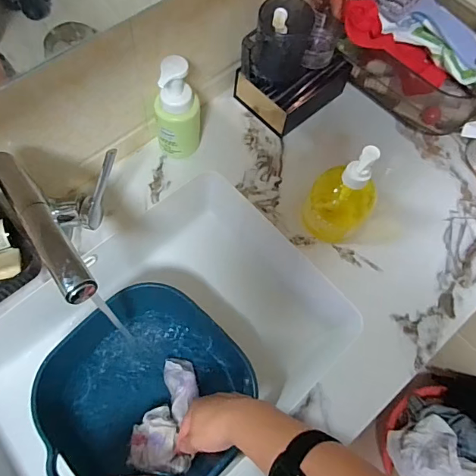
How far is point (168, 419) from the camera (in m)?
0.578
